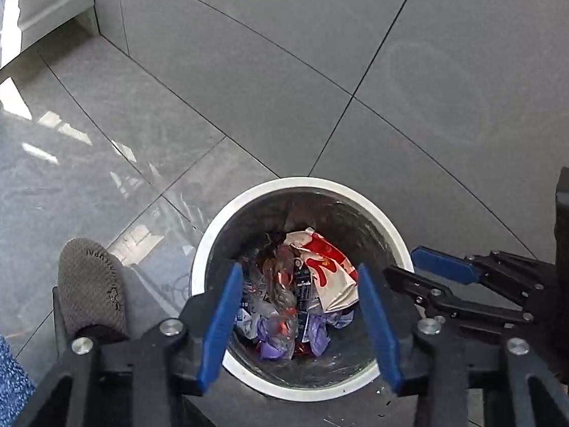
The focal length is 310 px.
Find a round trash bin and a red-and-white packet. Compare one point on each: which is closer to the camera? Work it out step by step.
Round trash bin: at (283, 204), depth ≈ 38.4 cm
Red-and-white packet: at (331, 269), depth ≈ 42.3 cm
Comparison: 38.4 < 42.3
Closer: round trash bin
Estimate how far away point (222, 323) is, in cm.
8.8
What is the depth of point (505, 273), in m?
0.179
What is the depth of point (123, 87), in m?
0.673
